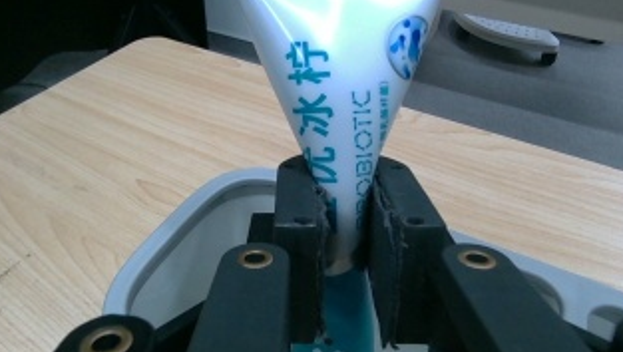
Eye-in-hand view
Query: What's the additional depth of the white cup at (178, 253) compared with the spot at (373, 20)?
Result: Approx. 6.0 centimeters
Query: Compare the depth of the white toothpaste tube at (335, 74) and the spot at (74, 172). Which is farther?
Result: The spot at (74, 172)
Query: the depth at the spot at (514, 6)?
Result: Approx. 118.6 centimeters
